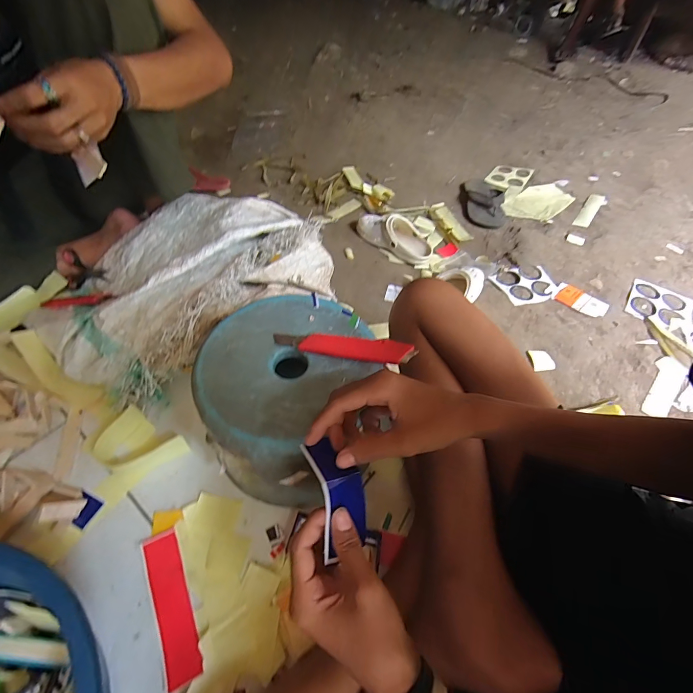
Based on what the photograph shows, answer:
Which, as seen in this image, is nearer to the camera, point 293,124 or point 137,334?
point 137,334

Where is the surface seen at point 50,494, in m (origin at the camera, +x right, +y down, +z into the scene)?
(-0.383, 0.192, 0.474)

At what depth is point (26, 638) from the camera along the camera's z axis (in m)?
0.377

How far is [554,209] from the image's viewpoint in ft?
3.664

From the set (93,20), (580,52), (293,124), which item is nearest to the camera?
(93,20)

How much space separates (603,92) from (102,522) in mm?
2373

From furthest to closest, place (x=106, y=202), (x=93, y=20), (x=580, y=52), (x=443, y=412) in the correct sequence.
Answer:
(x=580, y=52) > (x=106, y=202) > (x=93, y=20) > (x=443, y=412)

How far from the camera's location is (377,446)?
0.322 metres

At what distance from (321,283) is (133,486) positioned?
1.592 ft

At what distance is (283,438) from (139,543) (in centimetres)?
25.7

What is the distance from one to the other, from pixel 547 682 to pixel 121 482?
52.3 centimetres

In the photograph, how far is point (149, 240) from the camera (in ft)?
2.170

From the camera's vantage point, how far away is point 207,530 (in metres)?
0.474

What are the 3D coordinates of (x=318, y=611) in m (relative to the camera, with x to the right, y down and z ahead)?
(-0.021, 0.202, 0.279)

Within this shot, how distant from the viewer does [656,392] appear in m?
0.752

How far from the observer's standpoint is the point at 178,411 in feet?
1.825

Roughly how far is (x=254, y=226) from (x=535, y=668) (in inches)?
26.55

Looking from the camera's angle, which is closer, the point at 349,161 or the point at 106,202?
the point at 106,202

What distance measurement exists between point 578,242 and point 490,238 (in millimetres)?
232

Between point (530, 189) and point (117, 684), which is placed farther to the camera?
point (530, 189)

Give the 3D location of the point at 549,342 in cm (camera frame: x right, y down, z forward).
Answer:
(44.6, -0.8, 80.5)

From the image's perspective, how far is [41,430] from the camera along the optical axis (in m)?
0.522

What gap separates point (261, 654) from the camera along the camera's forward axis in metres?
0.399
